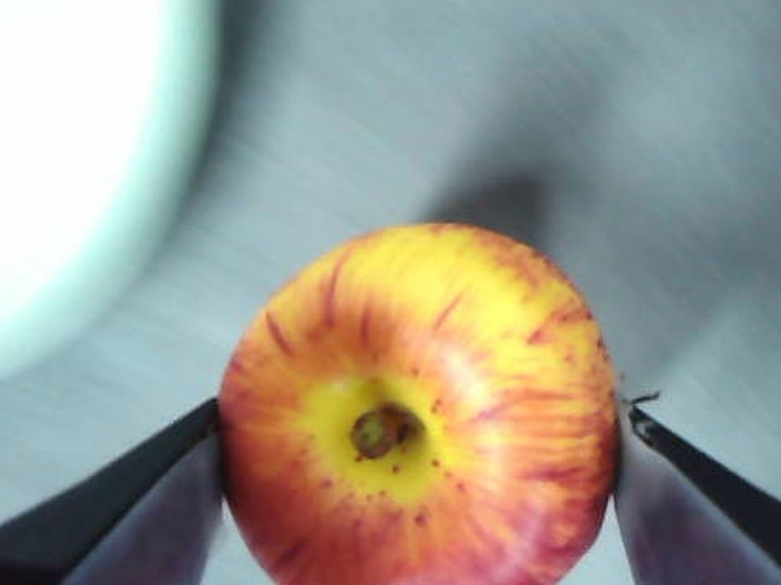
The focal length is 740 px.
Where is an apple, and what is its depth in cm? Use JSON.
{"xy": [417, 397], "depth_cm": 11.3}
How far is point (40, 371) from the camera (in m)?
0.210
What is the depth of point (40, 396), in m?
0.210
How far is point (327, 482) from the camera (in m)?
0.114
